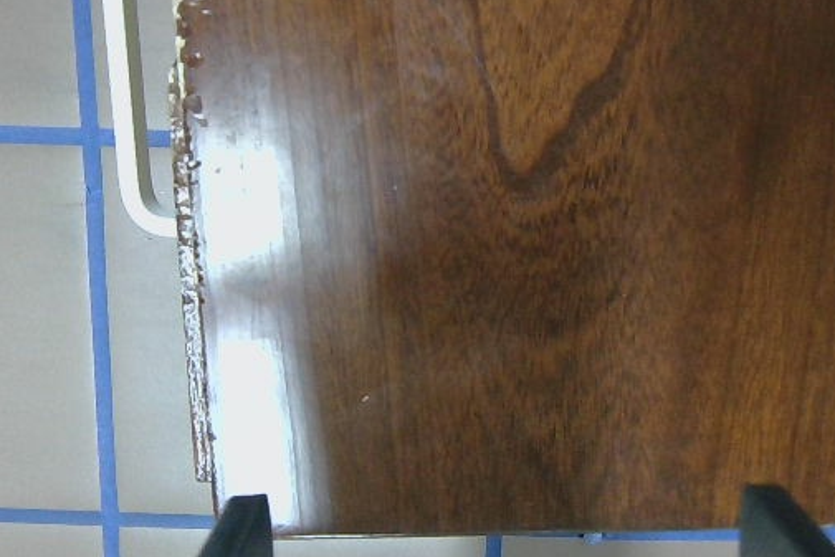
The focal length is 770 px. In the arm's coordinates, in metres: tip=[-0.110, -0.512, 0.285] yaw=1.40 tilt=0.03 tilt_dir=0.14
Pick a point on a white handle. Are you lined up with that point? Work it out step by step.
White handle: at (151, 218)
Where the gripper would land: (480, 378)
Offset right in the picture ≈ -0.118 m
Offset up in the picture ≈ 0.047 m
Picture right, in the arm's axes = (cos(yaw), sin(yaw)) = (cos(1.40), sin(1.40)) = (0.170, 0.985)
Picture up, in the arm's axes = (-sin(yaw), cos(yaw)) = (-0.985, 0.170)
Move = offset right × picture right + offset up × picture up = -0.118 × (0.170, 0.985) + 0.047 × (-0.985, 0.170) = (-0.066, -0.108) m
Goal = tip + move = (-0.110, -0.512) + (-0.066, -0.108) = (-0.176, -0.620) m
Distance to move = √((-0.066)² + (-0.108)²) = 0.127 m
Lined up (within 0.02 m)? 0.127 ≥ 0.02, so no
